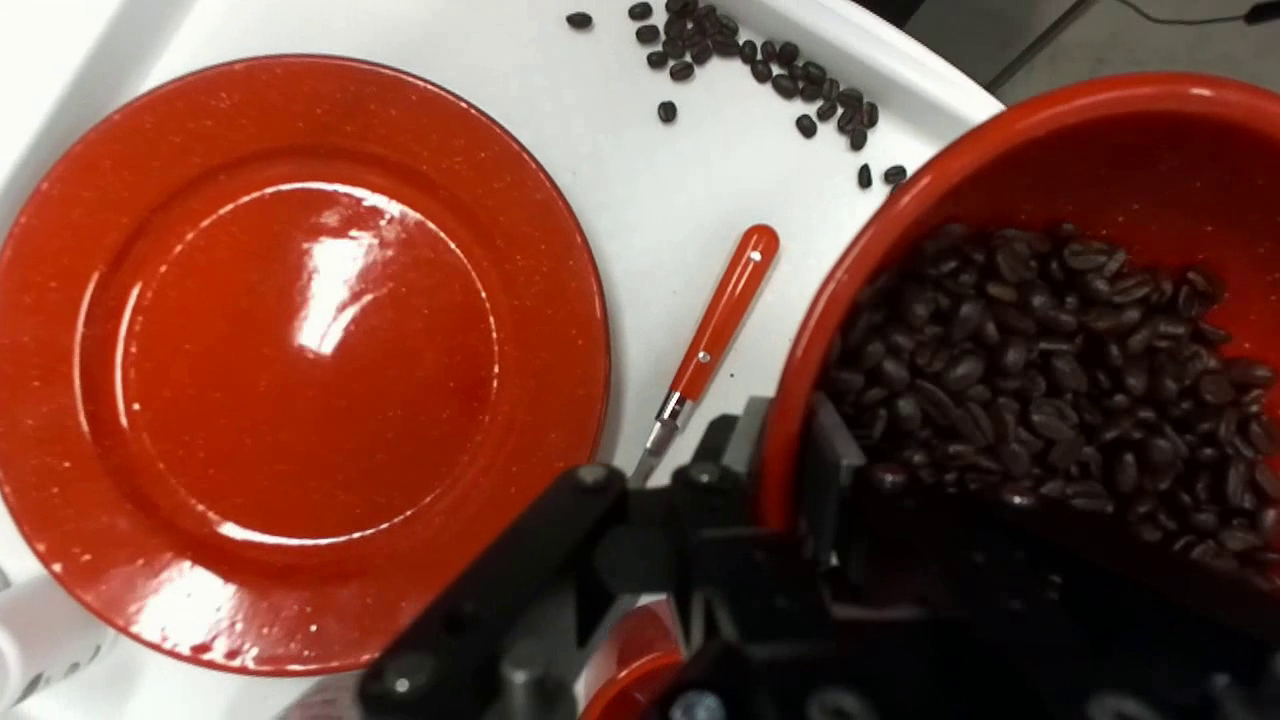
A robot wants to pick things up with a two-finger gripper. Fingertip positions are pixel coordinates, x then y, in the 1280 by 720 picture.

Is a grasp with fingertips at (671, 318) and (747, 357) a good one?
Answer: Yes

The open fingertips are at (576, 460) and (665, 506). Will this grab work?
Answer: No

